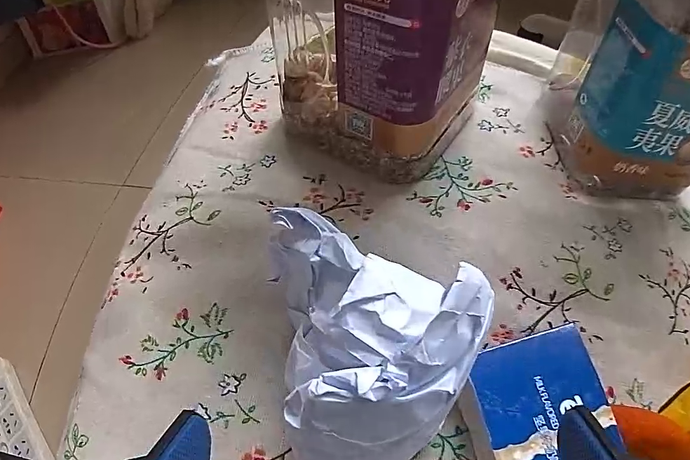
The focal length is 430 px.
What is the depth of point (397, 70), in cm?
15.4
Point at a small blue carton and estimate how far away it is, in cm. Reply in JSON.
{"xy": [533, 448], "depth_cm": 14.8}
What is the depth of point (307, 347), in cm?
12.5
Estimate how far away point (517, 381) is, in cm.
16.1
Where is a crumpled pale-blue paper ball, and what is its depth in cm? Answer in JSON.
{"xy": [379, 364], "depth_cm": 11.4}
